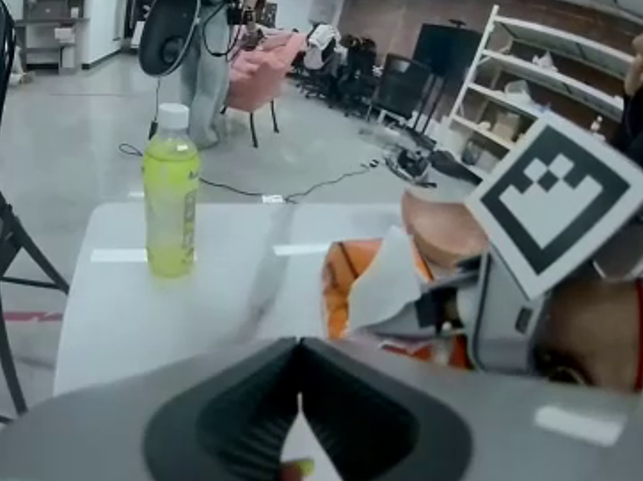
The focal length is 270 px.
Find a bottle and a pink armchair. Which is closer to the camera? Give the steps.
Bottle: pixel (169, 165), depth ≈ 24.5 cm
Pink armchair: pixel (260, 71), depth ≈ 168.8 cm
Comparison: 24.5 < 168.8
Closer to the camera: bottle
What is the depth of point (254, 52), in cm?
203.0
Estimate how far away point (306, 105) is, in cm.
357.7
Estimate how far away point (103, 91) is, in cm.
225.8
